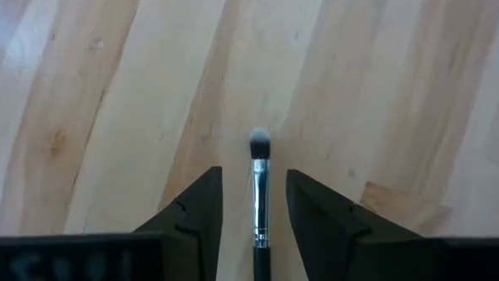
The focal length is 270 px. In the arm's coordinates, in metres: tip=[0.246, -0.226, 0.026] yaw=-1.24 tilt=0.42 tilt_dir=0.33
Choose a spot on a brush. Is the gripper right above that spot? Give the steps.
Brush: pixel (259, 138)
Spot straight below the gripper: (254, 175)
Gap right in the picture ≈ 0.003 m
Gap up in the picture ≈ 0.017 m
Picture right, in the arm's axes = (cos(yaw), sin(yaw)) = (cos(-1.24), sin(-1.24)) = (0.325, -0.946)
Picture up, in the arm's axes = (-sin(yaw), cos(yaw)) = (0.946, 0.325)
Move = gap right * picture right + gap up * picture up = 0.003 * (0.325, -0.946) + 0.017 * (0.946, 0.325) = (0.017, 0.003) m
Goal = tip + move = (0.246, -0.226) + (0.017, 0.003) = (0.263, -0.223) m
Length of the move = sqrt(0.017^2 + 0.003^2) = 0.017 m
Lined up (within 0.02 m)? 0.017 < 0.02, so yes
